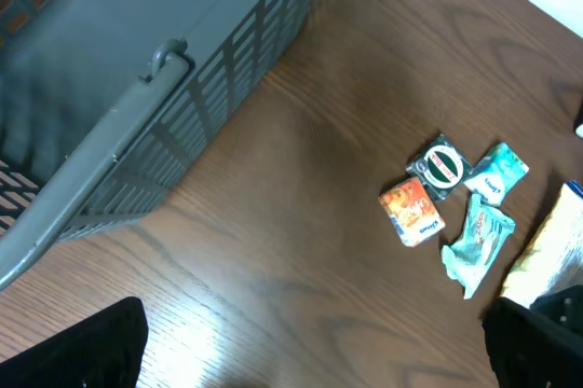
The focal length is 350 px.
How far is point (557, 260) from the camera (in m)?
0.44
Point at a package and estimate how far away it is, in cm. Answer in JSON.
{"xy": [469, 257], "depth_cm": 44.1}
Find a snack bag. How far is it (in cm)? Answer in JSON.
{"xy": [500, 170], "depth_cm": 45.2}
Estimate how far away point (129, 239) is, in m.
0.41
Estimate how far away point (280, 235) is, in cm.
43.3
